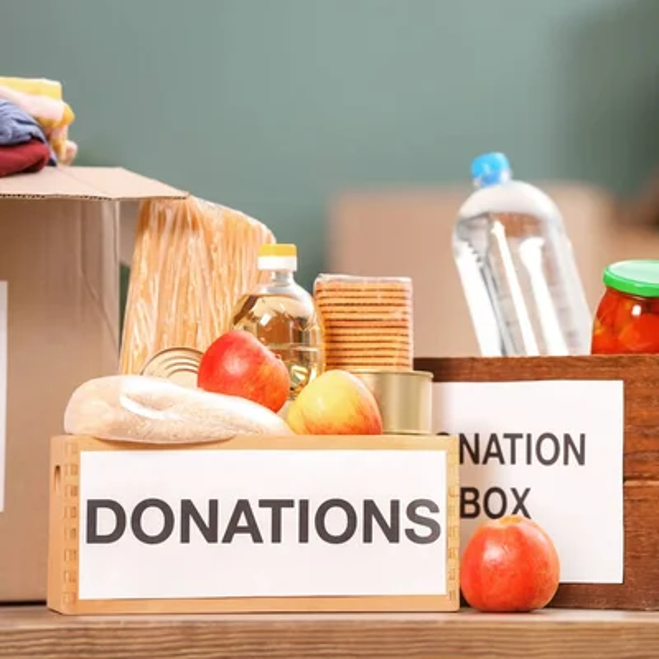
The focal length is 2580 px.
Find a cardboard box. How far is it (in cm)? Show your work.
Position in the image: (429, 249)
Endpoints: (327, 256), (607, 243)
Apparent span = √((607 − 327)² + (256 − 243)²) = 280 px
True span ≈ 43.4 cm
Depth = focal length × true span ÷ apparent span = 2580 × 43.4 ÷ 280 = 399.9 cm
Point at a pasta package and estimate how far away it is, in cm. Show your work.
Position in the image: (186, 275)
Endpoints: (129, 373), (228, 208)
Apparent span = √((228 − 129)² + (373 − 208)²) = 192 px
True span ≈ 15.1 cm
Depth = focal length × true span ÷ apparent span = 2580 × 15.1 ÷ 192 = 202.9 cm
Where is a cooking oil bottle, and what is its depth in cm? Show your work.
Position in the image: (284, 317)
Endpoints: (262, 246), (303, 386)
Apparent span = √((303 − 262)² + (386 − 246)²) = 146 px
True span ≈ 11.2 cm
Depth = focal length × true span ÷ apparent span = 2580 × 11.2 ÷ 146 = 197.9 cm
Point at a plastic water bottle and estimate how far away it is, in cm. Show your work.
Position in the image: (518, 267)
Endpoints: (481, 155), (547, 355)
Apparent span = √((547 − 481)² + (355 − 155)²) = 211 px
True span ≈ 18.0 cm
Depth = focal length × true span ÷ apparent span = 2580 × 18.0 ÷ 211 = 220.1 cm
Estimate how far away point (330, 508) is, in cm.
189.8
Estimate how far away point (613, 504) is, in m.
1.97
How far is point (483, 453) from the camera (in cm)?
200.1
